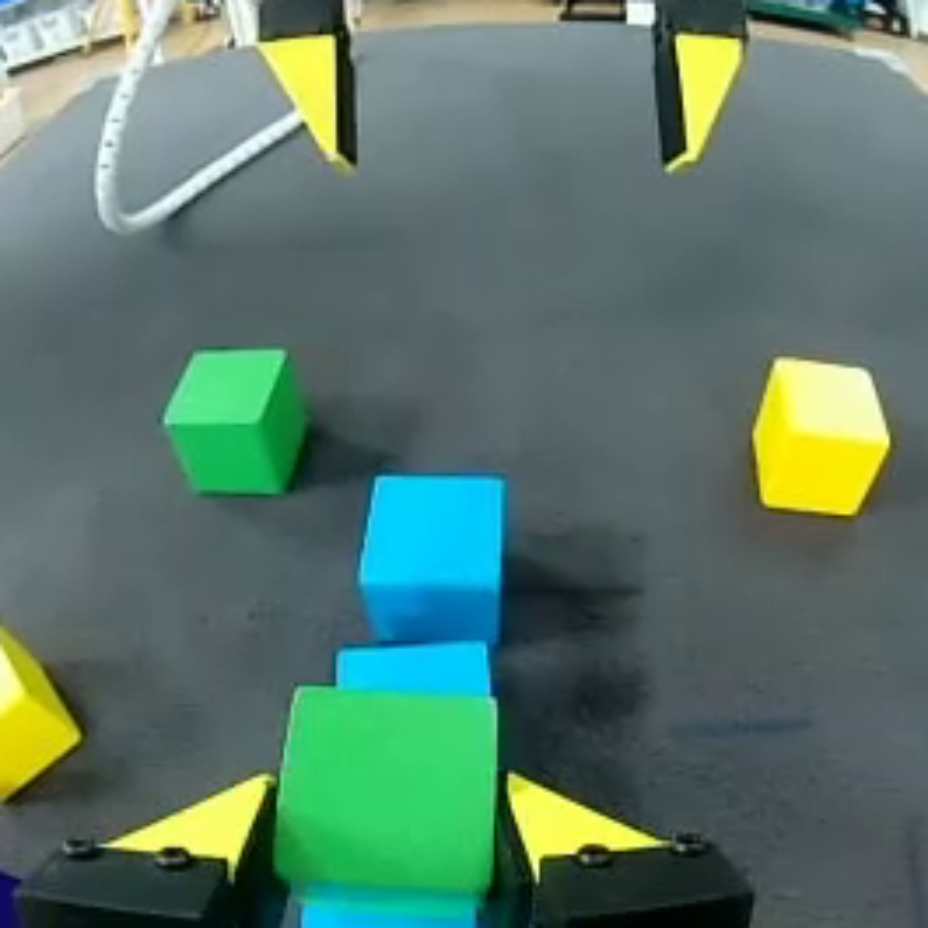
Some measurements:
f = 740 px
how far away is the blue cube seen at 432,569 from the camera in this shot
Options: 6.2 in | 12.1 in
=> 6.2 in
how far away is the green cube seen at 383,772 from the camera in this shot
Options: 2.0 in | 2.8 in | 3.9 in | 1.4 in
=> 3.9 in
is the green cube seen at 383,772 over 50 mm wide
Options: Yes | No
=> No
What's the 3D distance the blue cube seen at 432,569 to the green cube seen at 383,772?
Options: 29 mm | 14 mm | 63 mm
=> 63 mm
